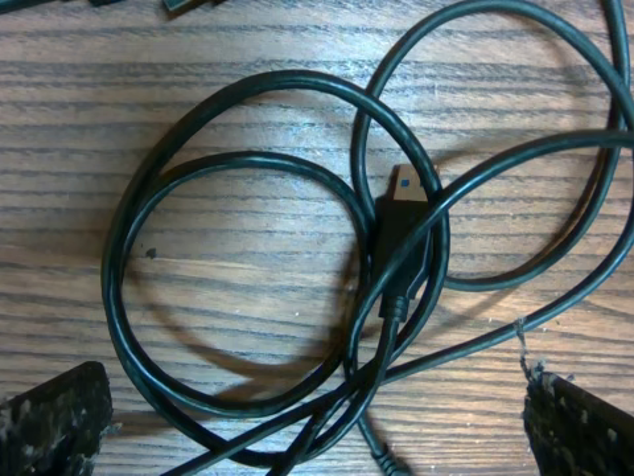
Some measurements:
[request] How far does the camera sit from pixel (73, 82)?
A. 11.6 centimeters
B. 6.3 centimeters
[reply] A
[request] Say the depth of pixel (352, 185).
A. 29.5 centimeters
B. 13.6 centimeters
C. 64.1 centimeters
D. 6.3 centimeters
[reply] B
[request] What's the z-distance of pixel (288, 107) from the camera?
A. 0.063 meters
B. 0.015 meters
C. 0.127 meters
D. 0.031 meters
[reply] C
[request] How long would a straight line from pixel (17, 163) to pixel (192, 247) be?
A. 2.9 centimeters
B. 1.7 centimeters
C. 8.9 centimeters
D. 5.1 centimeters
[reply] D
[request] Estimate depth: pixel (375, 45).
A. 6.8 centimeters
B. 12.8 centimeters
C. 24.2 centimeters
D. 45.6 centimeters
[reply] B
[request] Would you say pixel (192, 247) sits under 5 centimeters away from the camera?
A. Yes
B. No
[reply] B
